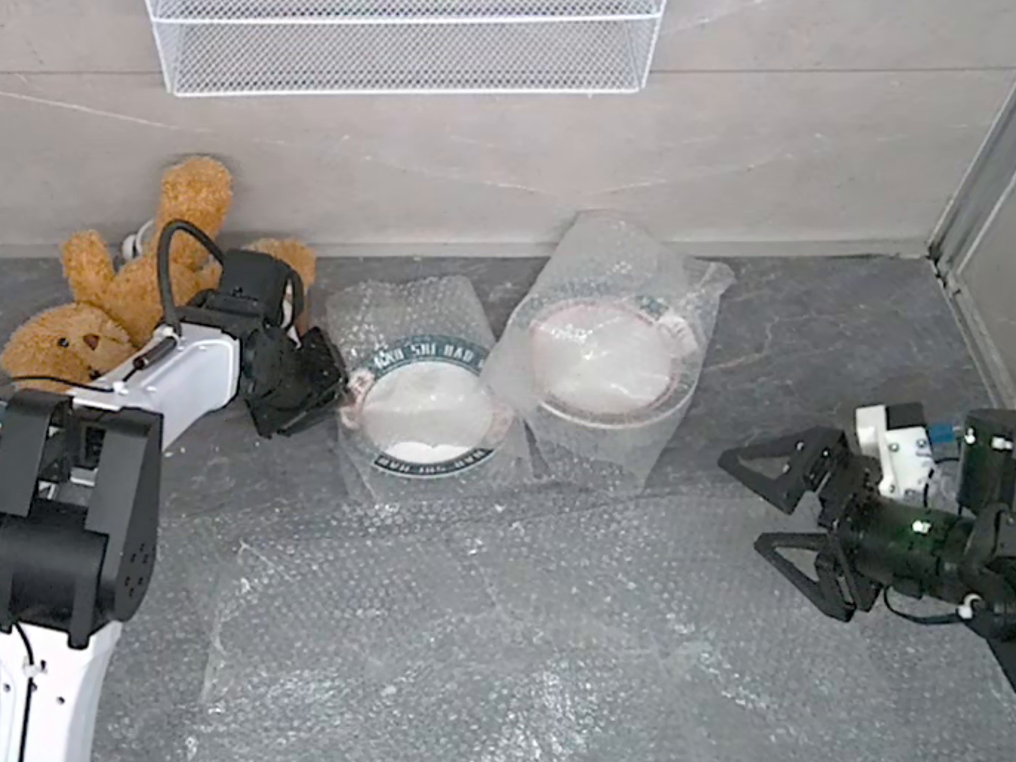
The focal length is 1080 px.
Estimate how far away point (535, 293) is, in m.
1.150
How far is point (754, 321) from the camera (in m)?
1.174
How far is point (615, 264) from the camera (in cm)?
115.4
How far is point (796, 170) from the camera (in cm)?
118.1
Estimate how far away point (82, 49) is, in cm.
105.9
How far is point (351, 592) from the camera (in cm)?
95.9
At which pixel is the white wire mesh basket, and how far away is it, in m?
(245, 11), 1.018 m
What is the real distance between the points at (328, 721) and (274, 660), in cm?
6.8
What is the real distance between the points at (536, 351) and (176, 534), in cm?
40.7
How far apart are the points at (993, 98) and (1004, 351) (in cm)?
28.1
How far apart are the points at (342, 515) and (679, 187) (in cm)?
53.1
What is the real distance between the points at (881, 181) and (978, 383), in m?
0.243
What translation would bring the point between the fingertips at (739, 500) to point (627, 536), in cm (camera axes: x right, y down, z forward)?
-4.6, 5.8, 17.4
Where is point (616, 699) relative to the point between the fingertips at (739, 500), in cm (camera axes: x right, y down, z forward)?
-7.6, 17.6, 8.1
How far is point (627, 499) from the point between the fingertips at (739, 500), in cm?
21.1
